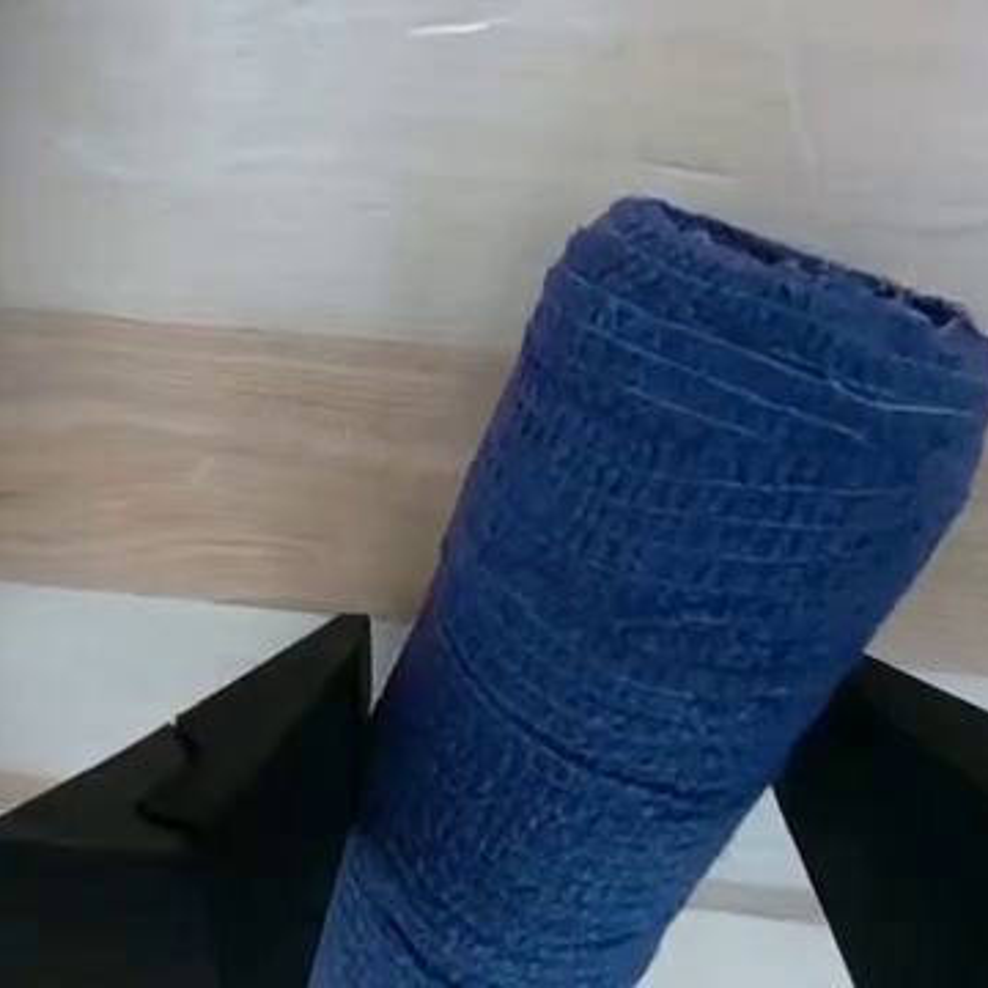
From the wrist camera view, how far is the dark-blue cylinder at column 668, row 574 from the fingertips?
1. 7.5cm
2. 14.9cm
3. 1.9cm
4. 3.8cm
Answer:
4. 3.8cm
